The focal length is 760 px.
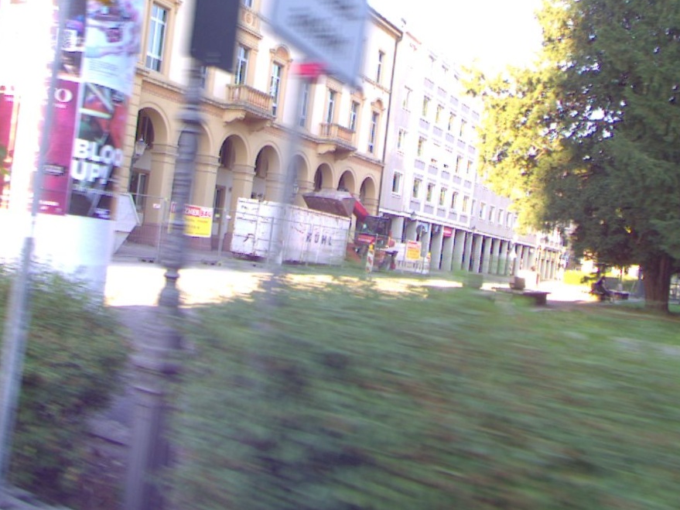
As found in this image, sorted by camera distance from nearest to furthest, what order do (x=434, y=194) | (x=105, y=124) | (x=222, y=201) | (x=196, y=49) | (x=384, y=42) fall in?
(x=384, y=42) < (x=196, y=49) < (x=105, y=124) < (x=222, y=201) < (x=434, y=194)

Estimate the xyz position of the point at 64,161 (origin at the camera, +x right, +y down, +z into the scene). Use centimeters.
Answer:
(-256, -84, 694)

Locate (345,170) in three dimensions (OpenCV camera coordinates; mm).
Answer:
(297, -5276, 49451)

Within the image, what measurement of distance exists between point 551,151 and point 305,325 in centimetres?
2178

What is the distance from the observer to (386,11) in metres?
2.44

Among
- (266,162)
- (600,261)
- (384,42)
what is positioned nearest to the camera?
(384,42)

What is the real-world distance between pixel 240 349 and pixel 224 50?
553cm

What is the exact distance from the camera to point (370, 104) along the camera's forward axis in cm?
232

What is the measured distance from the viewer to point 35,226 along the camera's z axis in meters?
6.86

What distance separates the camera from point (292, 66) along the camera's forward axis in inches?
83.4

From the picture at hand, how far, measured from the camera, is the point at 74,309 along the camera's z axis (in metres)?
3.99

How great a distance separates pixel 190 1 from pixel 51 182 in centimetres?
467

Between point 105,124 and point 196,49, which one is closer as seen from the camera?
point 196,49

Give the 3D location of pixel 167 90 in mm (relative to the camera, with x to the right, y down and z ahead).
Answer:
(-7656, -7001, 33308)

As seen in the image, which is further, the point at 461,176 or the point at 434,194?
the point at 461,176

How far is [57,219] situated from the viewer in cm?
692

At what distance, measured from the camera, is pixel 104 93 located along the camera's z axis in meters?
6.98

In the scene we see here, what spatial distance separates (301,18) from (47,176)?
546 centimetres

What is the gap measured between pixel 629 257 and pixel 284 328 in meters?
18.7

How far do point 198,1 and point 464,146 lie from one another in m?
66.1

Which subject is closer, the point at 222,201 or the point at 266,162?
the point at 222,201

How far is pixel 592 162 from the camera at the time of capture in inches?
1119

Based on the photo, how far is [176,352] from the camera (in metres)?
7.73
